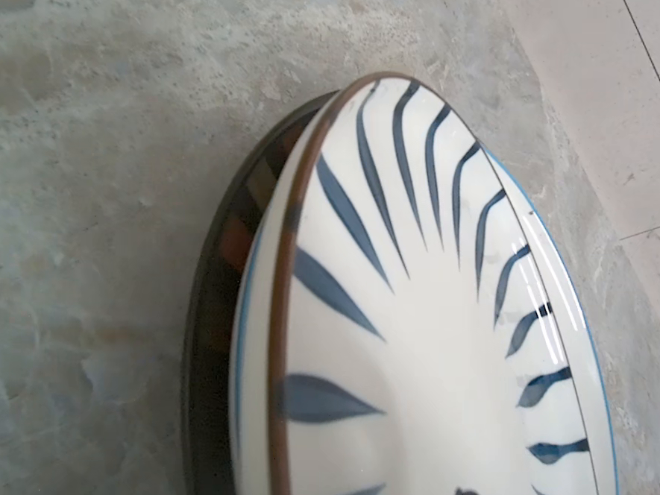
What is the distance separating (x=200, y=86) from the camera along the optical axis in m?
0.171

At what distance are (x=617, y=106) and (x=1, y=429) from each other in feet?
1.512

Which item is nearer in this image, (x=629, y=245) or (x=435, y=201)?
(x=435, y=201)

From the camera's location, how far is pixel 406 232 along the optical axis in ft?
0.561

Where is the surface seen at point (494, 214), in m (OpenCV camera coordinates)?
(0.074, -0.014, 0.218)

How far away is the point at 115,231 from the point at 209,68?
0.066m

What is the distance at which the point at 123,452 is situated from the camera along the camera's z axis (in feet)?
0.418

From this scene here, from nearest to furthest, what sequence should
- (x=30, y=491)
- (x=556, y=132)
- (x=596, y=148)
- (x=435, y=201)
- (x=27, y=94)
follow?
(x=30, y=491)
(x=27, y=94)
(x=435, y=201)
(x=556, y=132)
(x=596, y=148)

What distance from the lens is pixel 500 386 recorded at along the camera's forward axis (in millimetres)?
198

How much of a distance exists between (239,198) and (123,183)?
0.117ft

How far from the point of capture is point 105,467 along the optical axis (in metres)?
0.124

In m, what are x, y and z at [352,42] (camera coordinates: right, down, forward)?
(0.011, -0.091, 0.236)

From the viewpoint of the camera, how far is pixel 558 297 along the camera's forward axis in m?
0.238

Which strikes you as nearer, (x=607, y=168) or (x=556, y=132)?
(x=556, y=132)

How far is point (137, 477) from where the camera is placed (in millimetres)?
128

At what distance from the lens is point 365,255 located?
15.0 centimetres

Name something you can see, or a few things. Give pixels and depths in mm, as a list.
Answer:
- dark plate (209, 376): 117 mm

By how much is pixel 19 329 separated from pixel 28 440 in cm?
2.3
